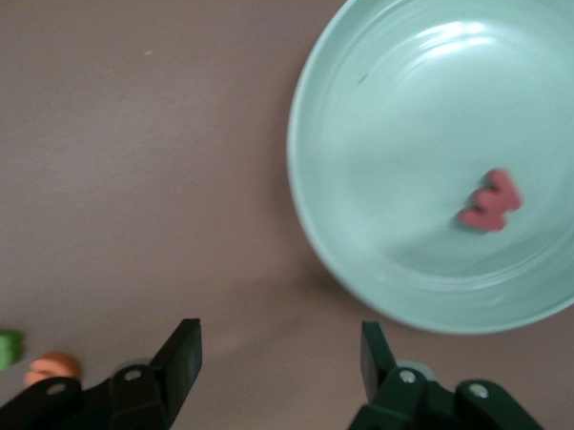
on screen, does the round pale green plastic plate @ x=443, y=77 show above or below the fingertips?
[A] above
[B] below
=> [A] above
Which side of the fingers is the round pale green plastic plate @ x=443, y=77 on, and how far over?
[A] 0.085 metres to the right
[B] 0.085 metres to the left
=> [A] 0.085 metres to the right
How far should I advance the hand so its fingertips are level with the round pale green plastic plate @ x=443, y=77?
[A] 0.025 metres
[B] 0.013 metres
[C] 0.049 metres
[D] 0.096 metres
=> [C] 0.049 metres
